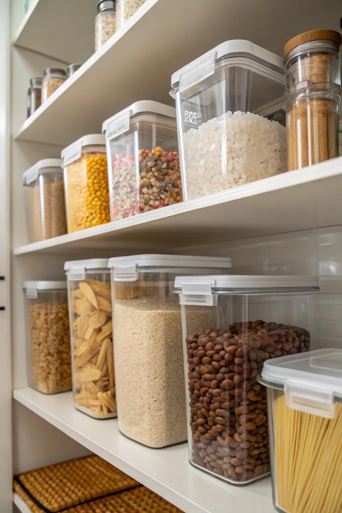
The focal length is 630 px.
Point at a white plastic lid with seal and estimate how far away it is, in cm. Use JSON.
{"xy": [238, 286], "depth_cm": 76.7}
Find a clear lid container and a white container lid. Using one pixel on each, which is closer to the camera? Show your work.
Clear lid container: at (236, 363), depth: about 74.9 cm
White container lid: at (160, 265), depth: about 89.5 cm
Compare the depths: 74.9 < 89.5
Closer: clear lid container
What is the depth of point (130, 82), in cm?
102.5
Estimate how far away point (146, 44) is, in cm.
89.7
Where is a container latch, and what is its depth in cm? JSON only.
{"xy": [310, 399], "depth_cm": 66.0}
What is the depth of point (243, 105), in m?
0.74
